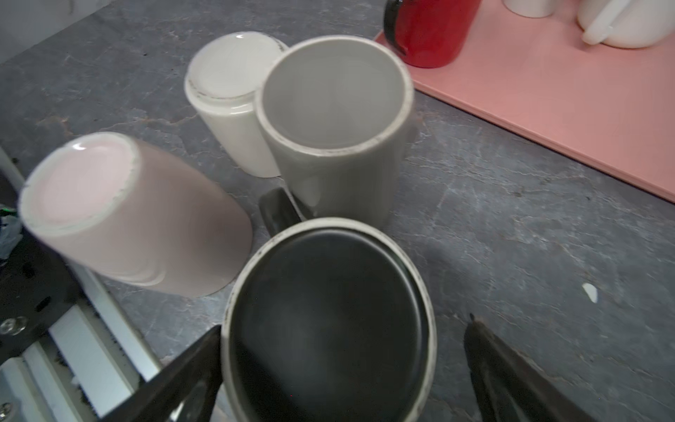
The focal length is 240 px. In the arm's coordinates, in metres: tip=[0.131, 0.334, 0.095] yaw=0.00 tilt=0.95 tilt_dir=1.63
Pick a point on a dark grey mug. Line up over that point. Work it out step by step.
Dark grey mug: pixel (329, 314)
Going straight down, the gripper lands at: (343, 338)
Error right in the picture ≈ -0.005 m
Error up in the picture ≈ 0.008 m
Picture right, in the arm's axes = (cos(yaw), sin(yaw)) = (cos(0.00), sin(0.00)) = (1.000, 0.000)
Picture up, in the arm's axes = (-sin(yaw), cos(yaw)) = (0.000, 1.000)
Move = error right × picture right + error up × picture up = -0.005 × (1.000, 0.000) + 0.008 × (0.000, 1.000) = (-0.005, 0.008) m
Goal = tip + move = (0.131, 0.334) + (-0.005, 0.008) = (0.126, 0.342) m
Length of the move = √((-0.005)² + 0.008²) = 0.009 m
Lined up before moving (within 0.02 m)? 0.009 < 0.02, so yes
